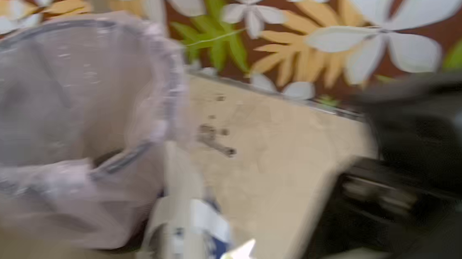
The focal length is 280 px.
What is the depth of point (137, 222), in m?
0.311
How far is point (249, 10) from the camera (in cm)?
60.8
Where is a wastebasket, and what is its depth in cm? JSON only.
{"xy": [65, 106], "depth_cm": 42.3}
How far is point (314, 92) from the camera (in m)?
0.719
